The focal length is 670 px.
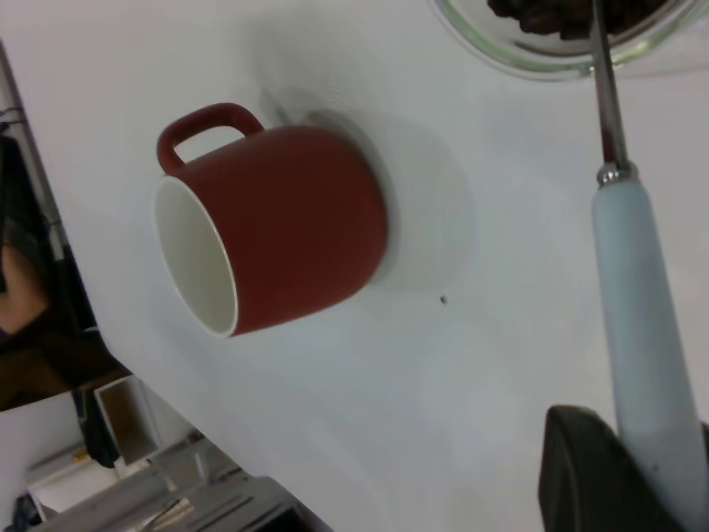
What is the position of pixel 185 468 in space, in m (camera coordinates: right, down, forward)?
(-0.423, 0.501, 1.746)

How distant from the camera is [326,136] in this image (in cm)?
32.4

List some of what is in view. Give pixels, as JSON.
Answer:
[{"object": "blue spoon", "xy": [648, 333]}]

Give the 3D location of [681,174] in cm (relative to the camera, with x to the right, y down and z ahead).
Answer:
(10.2, -3.1, 20.9)

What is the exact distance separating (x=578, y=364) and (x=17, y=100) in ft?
4.129

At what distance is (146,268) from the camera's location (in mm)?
664

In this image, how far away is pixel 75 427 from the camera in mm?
3556

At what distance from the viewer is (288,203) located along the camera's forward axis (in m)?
0.293

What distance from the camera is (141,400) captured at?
3.337 meters

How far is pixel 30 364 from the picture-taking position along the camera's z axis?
2003 millimetres

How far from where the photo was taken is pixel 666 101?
20.5 centimetres

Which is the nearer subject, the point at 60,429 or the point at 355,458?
the point at 355,458

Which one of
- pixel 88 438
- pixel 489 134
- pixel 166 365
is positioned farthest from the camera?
pixel 88 438

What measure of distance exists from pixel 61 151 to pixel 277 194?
547mm

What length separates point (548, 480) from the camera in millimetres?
123

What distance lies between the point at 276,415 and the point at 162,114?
0.805ft

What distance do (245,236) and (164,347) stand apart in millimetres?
469

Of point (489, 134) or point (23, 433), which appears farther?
point (23, 433)
